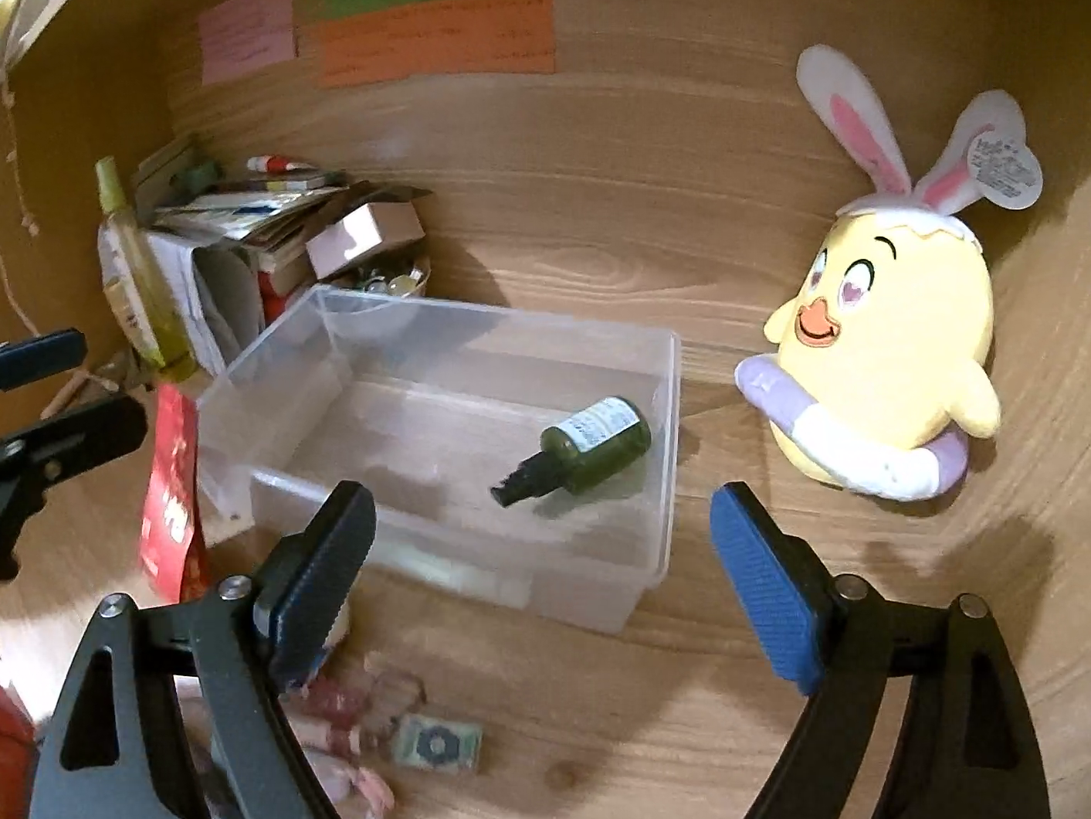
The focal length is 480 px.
> Pushing the dark green spray bottle at column 601, row 438 over toward the yellow chick plush at column 872, row 385: left or right, camera view?
A: right
B: left
A: right
> In this photo, which edge of the dark green spray bottle at column 601, row 438 faces toward the yellow chick plush at column 872, row 385: right or left?
A: right
B: left
A: right
